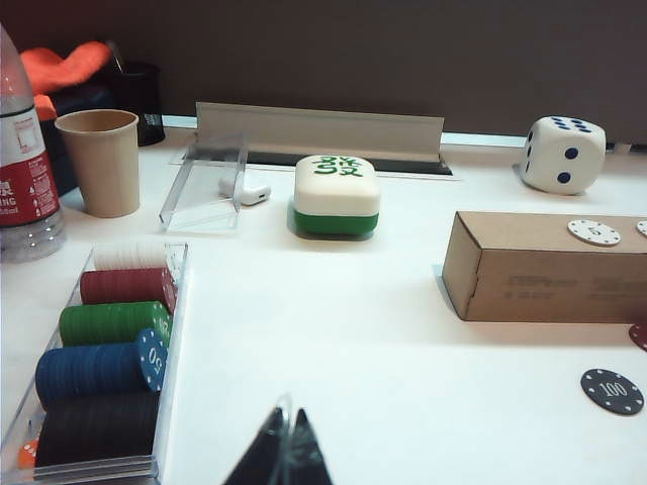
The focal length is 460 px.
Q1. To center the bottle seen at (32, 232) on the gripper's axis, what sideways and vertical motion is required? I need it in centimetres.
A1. 24.5 cm left and 10.1 cm down

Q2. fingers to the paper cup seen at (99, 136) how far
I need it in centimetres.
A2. Approximately 41.1 cm

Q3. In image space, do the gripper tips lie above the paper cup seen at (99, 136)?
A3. No

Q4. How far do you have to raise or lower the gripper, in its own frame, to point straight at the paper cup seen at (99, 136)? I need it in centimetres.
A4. 4.0 cm down

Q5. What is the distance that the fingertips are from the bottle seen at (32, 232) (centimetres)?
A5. Approximately 38.3 cm

